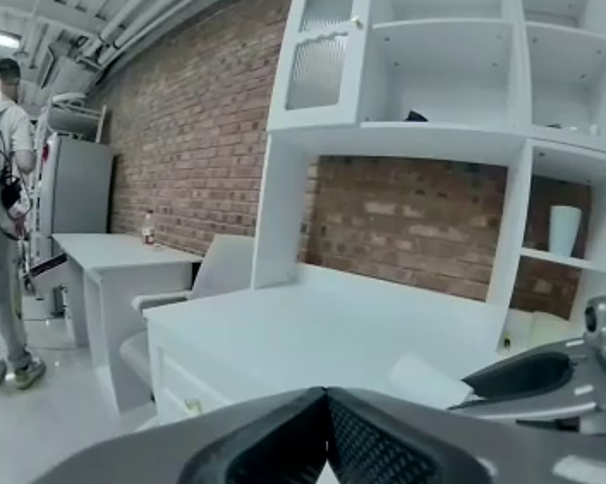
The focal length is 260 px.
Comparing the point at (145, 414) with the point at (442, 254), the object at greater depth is the point at (145, 414).
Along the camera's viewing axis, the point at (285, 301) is 29.9 in out.
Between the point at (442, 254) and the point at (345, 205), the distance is 15.9 in.
